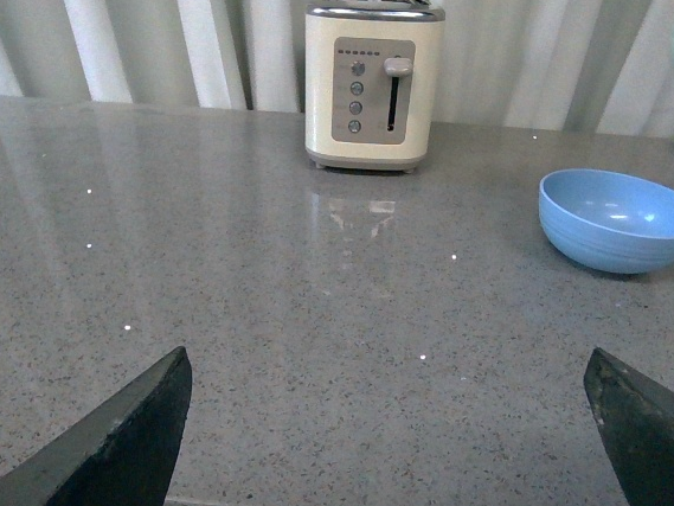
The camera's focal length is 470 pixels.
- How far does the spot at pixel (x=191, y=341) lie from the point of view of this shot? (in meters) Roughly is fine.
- 0.32 meters
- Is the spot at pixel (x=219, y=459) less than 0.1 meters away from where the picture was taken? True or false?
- false
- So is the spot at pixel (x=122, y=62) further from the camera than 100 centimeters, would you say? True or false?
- false
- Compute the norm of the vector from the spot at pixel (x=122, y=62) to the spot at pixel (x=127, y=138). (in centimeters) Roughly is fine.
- 20 centimeters
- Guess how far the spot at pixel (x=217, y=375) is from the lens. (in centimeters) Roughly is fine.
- 29 centimeters
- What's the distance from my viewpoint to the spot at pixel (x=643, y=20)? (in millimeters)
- 685 millimeters
